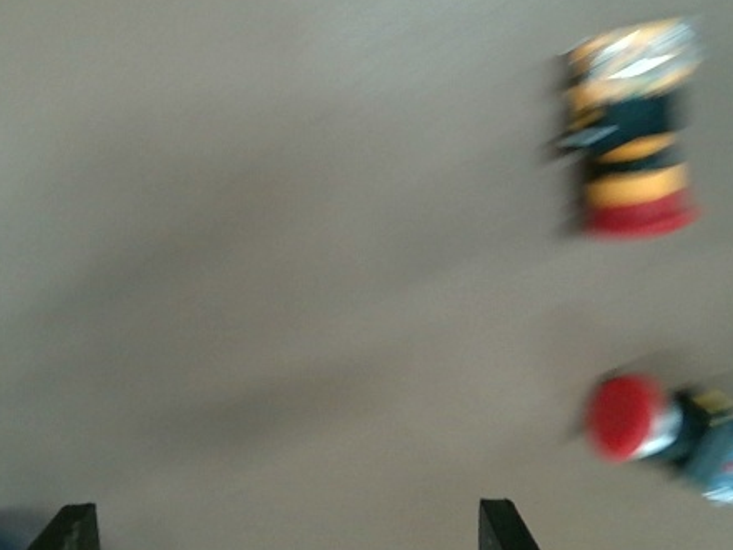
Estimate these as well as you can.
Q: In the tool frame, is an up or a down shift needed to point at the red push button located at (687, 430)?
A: Shift down.
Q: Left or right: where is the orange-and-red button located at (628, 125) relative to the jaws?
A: Should be right.
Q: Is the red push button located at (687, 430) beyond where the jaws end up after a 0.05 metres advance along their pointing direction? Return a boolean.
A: true
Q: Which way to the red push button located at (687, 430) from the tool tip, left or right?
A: Right!
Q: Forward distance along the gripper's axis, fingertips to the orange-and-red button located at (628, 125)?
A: Still 3.4 inches.
